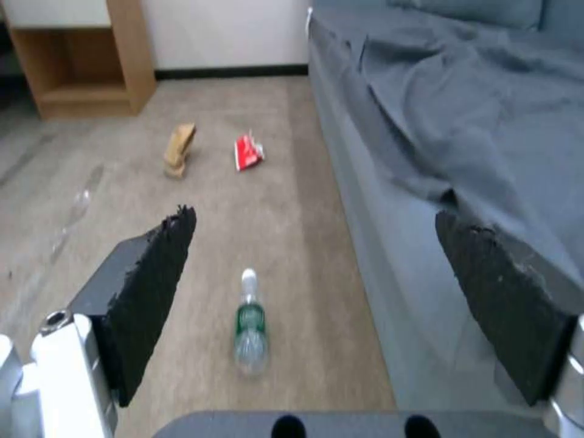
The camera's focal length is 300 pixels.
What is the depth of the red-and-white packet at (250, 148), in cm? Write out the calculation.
Physical size ≈ 10.0 cm
Endpoints: (234, 155), (261, 145)
Apparent size = √((261 - 234)² + (155 - 145)²) = 29 px
Depth = focal length × physical size / apparent size = 300 × 10.0 / 29 = 103.4 cm
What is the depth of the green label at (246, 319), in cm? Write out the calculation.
Physical size ≈ 5.1 cm
Endpoints: (236, 320), (264, 318)
Apparent size = √((264 - 236)² + (320 - 318)²) = 28 px
Depth = focal length × physical size / apparent size = 300 × 5.1 / 28 = 54.6 cm
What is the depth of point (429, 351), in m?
0.371
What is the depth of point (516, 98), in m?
0.536
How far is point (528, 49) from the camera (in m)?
0.729
